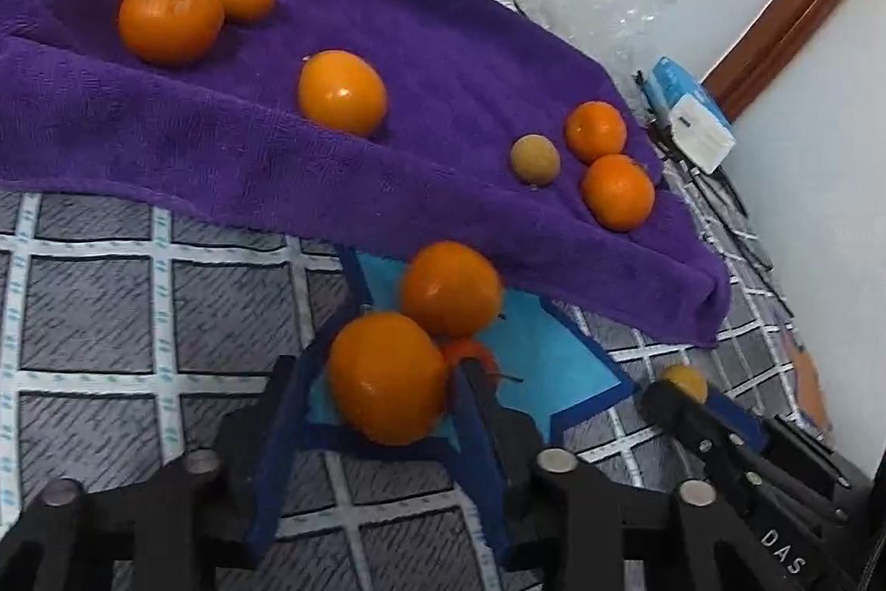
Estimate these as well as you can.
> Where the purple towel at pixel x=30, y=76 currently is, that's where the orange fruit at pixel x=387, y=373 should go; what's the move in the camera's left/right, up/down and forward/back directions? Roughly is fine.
left: 92 millimeters, up: 75 millimeters and back: 20 millimeters
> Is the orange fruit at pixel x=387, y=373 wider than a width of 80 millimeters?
no
